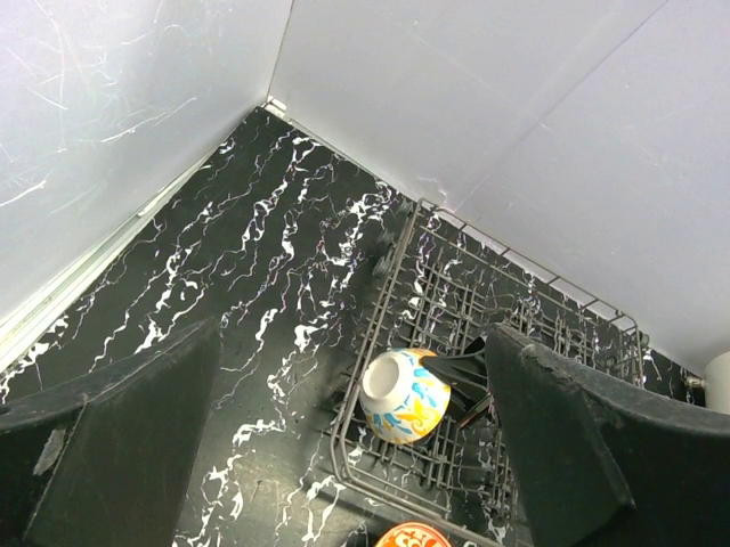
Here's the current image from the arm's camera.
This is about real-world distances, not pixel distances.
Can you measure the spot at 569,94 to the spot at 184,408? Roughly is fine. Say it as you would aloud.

Six hundred seventy-five millimetres

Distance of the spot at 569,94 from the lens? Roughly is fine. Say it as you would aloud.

Six hundred twenty-one millimetres

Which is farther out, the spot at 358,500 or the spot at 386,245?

The spot at 386,245

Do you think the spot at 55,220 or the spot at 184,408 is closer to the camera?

The spot at 184,408

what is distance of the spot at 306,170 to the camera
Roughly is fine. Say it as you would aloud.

Seven hundred fifty-six millimetres

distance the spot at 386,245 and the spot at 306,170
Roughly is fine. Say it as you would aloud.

One hundred eighty-six millimetres

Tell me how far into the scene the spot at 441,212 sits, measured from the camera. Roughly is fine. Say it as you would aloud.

Eight hundred thirty-seven millimetres

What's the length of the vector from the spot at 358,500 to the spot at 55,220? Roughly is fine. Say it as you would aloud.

Four hundred sixty-nine millimetres

